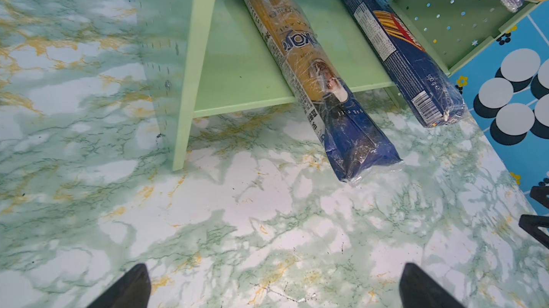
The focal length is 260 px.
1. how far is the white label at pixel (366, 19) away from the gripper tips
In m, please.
About 0.418 m.
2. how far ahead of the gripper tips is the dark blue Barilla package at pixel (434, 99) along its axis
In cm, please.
Close to 26.2 cm.
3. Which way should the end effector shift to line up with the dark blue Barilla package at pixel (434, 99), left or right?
Right, no doubt.
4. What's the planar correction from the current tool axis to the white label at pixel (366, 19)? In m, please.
It's 0.155 m right and 0.053 m up in the gripper's frame.
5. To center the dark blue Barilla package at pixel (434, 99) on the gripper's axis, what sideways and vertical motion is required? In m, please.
You'd move 0.220 m right and 0.030 m down.
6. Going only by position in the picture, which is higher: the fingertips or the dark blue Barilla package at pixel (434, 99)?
In the picture, the dark blue Barilla package at pixel (434, 99) appears higher than the fingertips.
